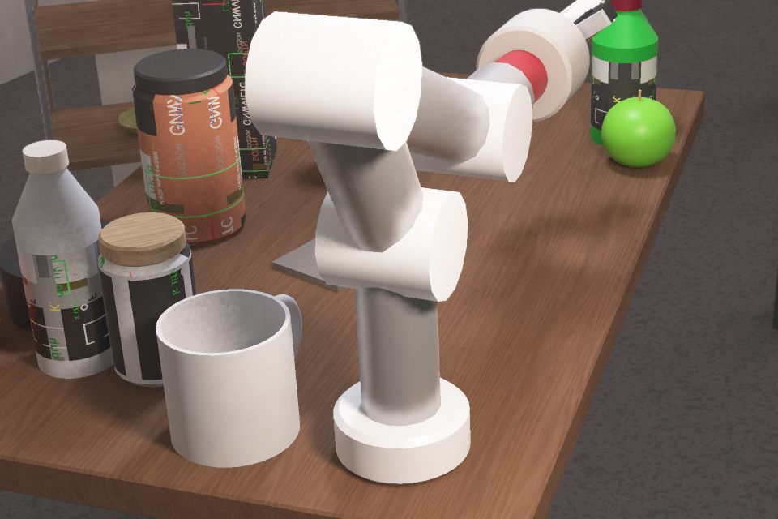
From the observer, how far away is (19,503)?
2495 millimetres

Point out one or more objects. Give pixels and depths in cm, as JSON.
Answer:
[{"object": "bottle", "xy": [61, 266], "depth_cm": 101.1}, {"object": "jar", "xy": [142, 288], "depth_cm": 99.3}]

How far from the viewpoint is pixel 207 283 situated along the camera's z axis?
1.177 m

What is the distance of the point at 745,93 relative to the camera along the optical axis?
408.5 cm

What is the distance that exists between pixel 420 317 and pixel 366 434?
85 millimetres

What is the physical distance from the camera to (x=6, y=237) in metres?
3.462

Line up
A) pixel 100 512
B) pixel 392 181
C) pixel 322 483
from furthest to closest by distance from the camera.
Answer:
pixel 100 512 → pixel 322 483 → pixel 392 181

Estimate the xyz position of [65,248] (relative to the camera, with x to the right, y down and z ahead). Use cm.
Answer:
(-22.7, -0.8, 100.7)

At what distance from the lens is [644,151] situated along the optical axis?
131.2 cm

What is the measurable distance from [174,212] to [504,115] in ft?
1.225

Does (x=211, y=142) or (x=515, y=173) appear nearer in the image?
(x=515, y=173)

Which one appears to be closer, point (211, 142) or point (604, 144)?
point (211, 142)

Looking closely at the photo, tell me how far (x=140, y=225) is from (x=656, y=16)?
3.958m

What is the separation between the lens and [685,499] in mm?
2420

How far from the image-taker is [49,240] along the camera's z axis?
1002 millimetres

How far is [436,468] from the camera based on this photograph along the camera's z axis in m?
0.913

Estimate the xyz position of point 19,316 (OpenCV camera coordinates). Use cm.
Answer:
(-28.7, 4.4, 111.8)

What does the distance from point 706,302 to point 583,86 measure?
1.569 meters
